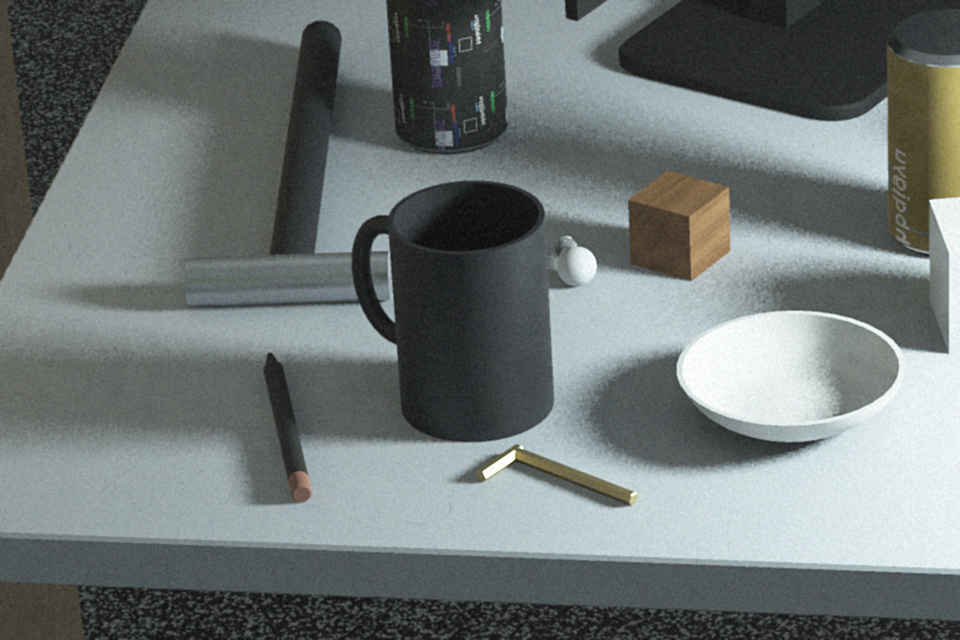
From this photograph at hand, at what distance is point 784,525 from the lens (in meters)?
1.976

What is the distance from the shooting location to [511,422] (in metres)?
2.059

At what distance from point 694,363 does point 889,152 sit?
0.199 metres

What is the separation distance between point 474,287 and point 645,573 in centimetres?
17.1

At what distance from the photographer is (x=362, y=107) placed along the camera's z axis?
240.2cm

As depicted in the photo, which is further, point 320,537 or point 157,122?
point 157,122

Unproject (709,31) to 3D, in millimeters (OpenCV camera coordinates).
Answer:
(138, -174, 2445)

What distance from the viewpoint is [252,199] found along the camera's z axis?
2.307 meters

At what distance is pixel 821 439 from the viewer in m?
2.044

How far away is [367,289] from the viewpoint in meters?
2.104

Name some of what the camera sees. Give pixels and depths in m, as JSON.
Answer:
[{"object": "bowl", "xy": [791, 374], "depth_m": 2.094}, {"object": "pen", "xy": [287, 430], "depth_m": 2.059}]

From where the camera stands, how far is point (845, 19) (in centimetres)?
244.9

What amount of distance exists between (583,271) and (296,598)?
1399mm

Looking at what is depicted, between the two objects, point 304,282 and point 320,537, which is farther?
point 304,282

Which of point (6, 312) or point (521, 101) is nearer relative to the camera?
point (6, 312)

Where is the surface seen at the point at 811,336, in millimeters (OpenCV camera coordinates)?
(172, 9, 2103)

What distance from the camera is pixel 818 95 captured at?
7.748 ft

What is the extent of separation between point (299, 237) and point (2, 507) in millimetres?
269
